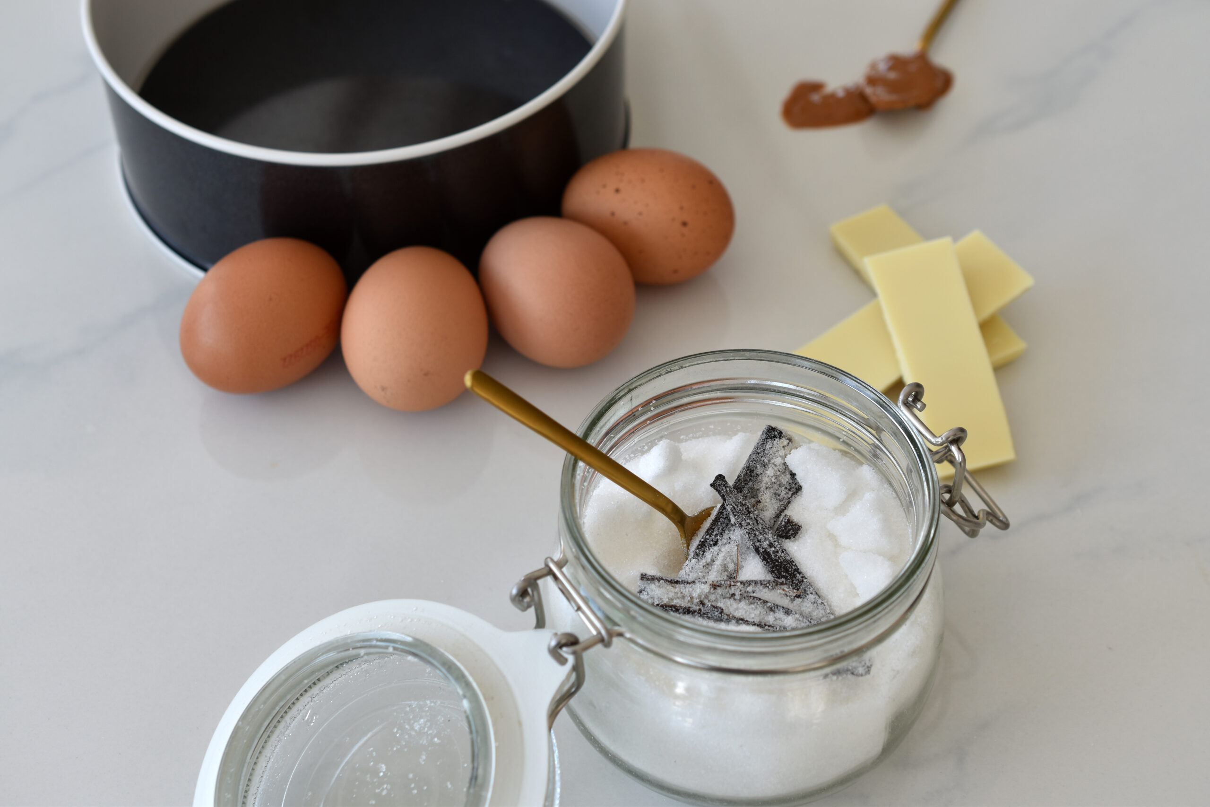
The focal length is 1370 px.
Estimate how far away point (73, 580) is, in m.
0.45
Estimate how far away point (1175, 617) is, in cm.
43.4
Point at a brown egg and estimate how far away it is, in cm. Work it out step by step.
Pixel: (653, 212)
Edge pixels: (573, 177), (727, 243)
Size in pixels = √((727 - 573)² + (243 - 177)²) = 168 px
True size ≈ 6.2 cm
Depth = focal length × true size / size in pixels = 1370 × 6.2 / 168 = 50.6 cm
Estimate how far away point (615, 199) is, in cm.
49.8
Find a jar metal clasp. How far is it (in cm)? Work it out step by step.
Pixel: (563, 640)
Edge pixels: (546, 559), (578, 691)
Size in pixels = √((578 - 546)² + (691 - 559)²) = 136 px
True size ≈ 3.5 cm
Depth = focal length × true size / size in pixels = 1370 × 3.5 / 136 = 35.3 cm
